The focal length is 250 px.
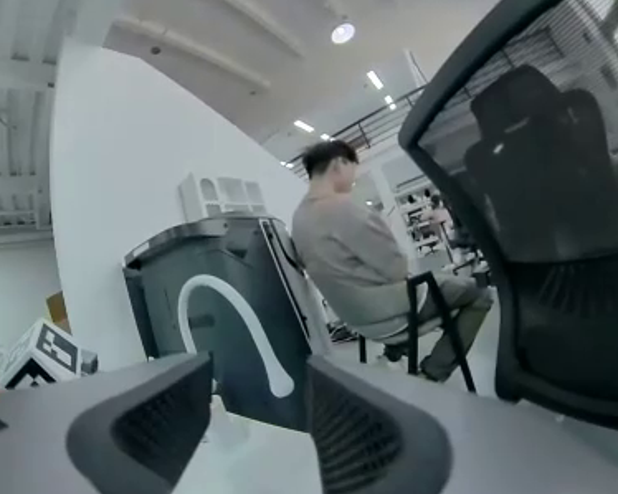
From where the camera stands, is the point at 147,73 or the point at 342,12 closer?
the point at 147,73

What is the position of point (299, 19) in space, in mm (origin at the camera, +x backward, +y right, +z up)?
(-4334, -1, 5079)

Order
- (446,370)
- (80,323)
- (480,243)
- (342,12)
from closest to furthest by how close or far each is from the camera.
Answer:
1. (480,243)
2. (80,323)
3. (446,370)
4. (342,12)

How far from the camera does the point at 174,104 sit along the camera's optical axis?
2.299 m

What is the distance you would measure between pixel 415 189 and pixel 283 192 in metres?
3.530

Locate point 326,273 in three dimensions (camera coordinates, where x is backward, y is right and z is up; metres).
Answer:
(-0.917, 0.064, -0.097)

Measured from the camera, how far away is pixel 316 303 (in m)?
1.139

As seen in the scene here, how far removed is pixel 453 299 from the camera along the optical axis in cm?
91.9

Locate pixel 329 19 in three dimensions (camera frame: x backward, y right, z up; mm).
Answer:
(-4504, 690, 5217)

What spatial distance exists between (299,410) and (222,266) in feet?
1.879

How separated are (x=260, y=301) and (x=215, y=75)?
19.869ft

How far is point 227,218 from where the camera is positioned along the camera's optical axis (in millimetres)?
818

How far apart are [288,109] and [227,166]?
4294 mm

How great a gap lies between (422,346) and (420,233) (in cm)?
422.5

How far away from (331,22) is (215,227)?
6.479m

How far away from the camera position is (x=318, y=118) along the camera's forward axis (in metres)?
6.123

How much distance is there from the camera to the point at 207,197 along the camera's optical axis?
2.166 meters

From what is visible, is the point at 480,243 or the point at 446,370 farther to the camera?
the point at 446,370

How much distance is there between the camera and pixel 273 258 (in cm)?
97.7

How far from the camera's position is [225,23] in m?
3.860

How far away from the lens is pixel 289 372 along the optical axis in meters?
0.847

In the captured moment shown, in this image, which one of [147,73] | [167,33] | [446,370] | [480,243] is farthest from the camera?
[167,33]

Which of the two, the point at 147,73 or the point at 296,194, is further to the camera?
the point at 296,194
